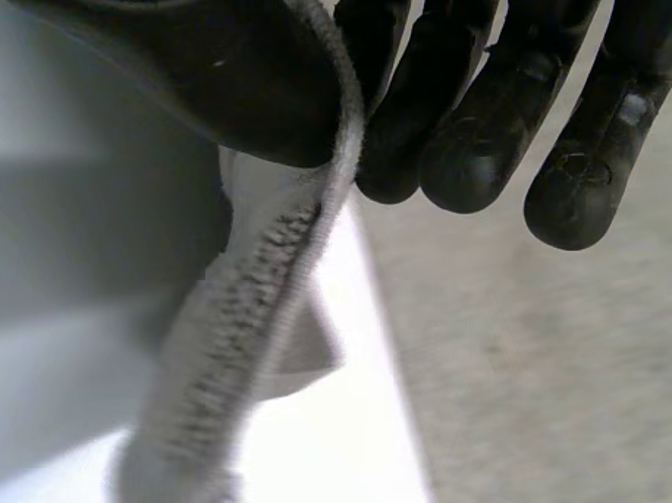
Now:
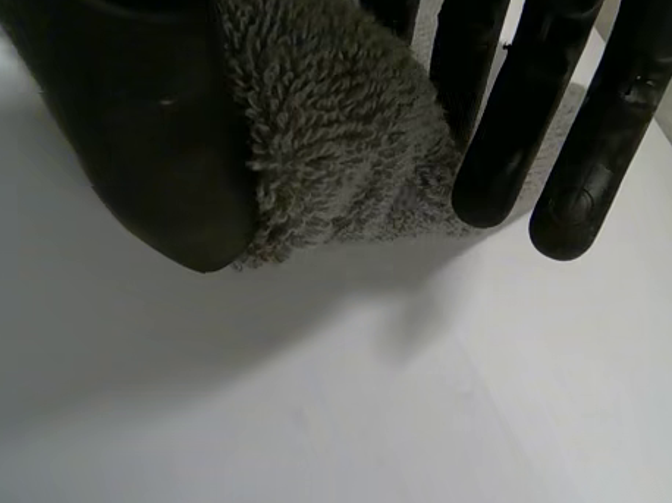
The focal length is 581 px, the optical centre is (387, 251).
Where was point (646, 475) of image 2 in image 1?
out of view
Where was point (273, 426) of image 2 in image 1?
out of view
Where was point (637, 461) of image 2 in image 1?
out of view
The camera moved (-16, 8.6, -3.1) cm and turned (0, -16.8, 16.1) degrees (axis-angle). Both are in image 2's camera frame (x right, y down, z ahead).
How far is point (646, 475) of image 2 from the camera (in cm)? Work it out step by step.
In image 1: out of view, so can't triangulate
Depth by eye ≈ 22.2 cm
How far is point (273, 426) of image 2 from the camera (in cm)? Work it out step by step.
In image 1: out of view, so can't triangulate
Depth by eye ≈ 12.6 cm
